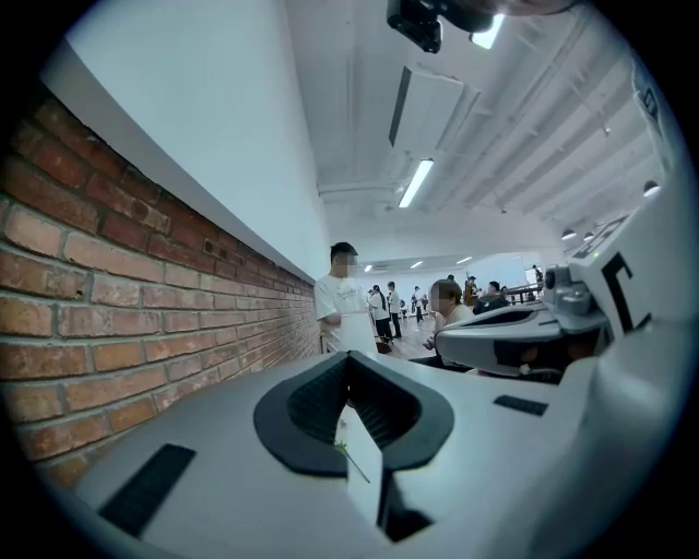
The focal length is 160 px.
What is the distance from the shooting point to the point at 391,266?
4.219 meters

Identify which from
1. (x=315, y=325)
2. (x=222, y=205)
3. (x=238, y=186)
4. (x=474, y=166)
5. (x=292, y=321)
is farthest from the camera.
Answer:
(x=474, y=166)

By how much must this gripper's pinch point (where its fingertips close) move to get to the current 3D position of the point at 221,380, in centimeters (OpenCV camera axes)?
(-41.6, 27.8, 28.2)

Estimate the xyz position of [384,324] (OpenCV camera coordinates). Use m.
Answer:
(0.884, 1.211, 3.967)

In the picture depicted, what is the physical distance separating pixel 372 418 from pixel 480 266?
545.1 cm

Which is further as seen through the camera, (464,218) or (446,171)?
(464,218)

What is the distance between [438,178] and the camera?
2612 mm

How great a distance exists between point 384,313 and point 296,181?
354.7 centimetres

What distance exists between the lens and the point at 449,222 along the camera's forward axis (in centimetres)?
358.3

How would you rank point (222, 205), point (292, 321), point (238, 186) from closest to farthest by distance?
point (222, 205) < point (238, 186) < point (292, 321)

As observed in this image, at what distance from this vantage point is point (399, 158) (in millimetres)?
2027

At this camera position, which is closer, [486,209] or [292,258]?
[292,258]

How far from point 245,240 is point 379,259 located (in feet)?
10.821

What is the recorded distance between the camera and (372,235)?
3621 millimetres

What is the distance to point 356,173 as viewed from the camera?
7.601 ft

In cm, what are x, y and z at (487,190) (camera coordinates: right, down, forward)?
(308.3, -192.7, 278.4)

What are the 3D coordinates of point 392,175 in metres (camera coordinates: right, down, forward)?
(0.696, -1.644, 2.374)

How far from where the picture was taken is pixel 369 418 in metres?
0.078

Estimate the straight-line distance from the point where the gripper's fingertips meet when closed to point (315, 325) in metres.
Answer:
1.953

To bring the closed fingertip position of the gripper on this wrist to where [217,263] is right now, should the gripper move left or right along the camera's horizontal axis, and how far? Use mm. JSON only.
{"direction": "left", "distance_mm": 445}

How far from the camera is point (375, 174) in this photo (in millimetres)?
2365

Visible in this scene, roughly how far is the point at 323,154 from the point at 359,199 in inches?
42.97

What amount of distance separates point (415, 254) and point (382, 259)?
0.785 metres

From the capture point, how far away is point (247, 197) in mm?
435

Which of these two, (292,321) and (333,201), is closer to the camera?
(292,321)

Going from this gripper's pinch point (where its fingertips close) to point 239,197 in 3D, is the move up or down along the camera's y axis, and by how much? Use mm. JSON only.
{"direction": "up", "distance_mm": 283}

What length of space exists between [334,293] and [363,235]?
2691 millimetres
